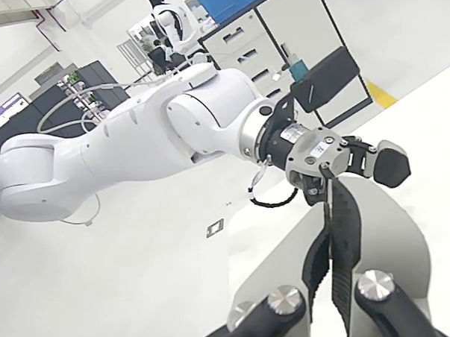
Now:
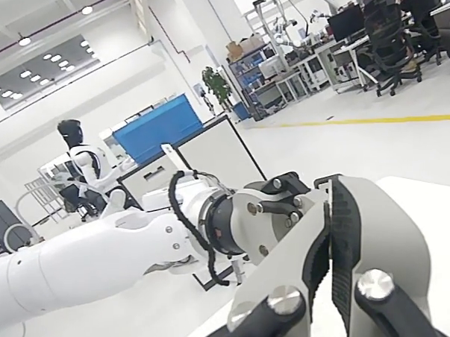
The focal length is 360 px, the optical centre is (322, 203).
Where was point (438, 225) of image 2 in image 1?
out of view
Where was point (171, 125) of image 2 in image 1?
out of view
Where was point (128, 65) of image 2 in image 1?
out of view
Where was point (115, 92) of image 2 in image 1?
out of view
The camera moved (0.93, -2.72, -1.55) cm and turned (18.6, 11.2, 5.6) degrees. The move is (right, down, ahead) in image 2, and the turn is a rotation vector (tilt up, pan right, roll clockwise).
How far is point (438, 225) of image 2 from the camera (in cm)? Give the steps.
In image 1: out of view, so can't triangulate
Depth: about 53.6 cm
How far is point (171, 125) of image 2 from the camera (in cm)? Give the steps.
In image 1: out of view, so can't triangulate
Depth: about 198.0 cm
